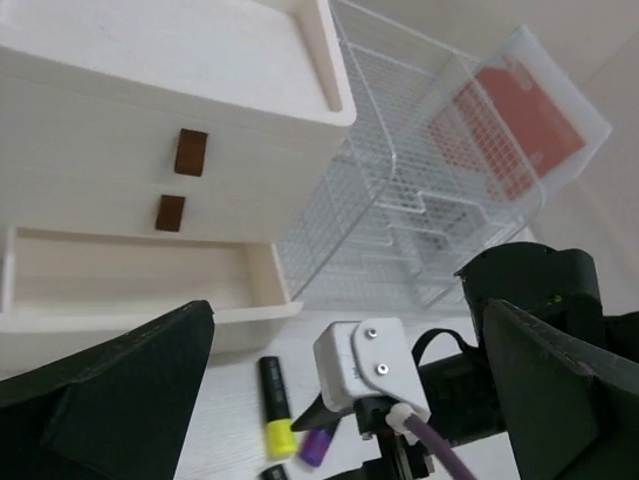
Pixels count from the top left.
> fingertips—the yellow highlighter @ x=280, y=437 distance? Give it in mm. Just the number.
355
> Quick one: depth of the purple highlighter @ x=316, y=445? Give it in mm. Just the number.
469
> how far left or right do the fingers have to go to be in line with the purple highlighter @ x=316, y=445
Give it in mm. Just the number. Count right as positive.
-41
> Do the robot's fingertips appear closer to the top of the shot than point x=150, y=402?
yes
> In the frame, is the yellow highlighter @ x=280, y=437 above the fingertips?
no
